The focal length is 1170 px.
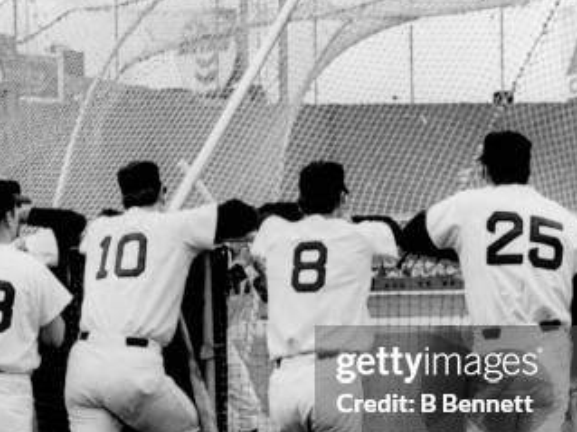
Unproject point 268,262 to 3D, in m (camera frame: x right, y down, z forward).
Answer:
(-0.09, 0.20, 5.09)

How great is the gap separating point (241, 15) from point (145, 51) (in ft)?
4.48

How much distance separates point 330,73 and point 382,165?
86.3 inches

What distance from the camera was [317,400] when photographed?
483cm

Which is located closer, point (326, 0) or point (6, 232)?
point (6, 232)

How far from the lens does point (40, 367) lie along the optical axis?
564 cm

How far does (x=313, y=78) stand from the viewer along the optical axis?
8.06m

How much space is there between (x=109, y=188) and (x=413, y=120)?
269 centimetres

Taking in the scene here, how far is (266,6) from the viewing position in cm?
819

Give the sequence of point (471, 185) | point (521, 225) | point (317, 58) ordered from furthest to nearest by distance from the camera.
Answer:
point (471, 185) > point (317, 58) > point (521, 225)

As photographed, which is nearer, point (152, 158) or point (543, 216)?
point (543, 216)

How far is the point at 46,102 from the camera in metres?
9.82

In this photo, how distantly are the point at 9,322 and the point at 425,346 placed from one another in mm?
2080

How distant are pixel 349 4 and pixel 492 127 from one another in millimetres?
2420

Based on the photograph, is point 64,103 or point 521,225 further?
point 64,103

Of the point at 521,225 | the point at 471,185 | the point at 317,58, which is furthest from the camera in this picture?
the point at 471,185

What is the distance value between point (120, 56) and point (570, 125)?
402 centimetres

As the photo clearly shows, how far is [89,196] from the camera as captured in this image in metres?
9.49

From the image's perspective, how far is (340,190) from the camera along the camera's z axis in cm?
512

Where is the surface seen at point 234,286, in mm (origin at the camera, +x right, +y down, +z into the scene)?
(-405, 526, 8700)

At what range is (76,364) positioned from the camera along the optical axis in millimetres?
5077

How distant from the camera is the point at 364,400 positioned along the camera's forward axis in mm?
4973

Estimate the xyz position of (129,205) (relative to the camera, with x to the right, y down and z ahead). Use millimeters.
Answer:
(-741, -51, 5416)
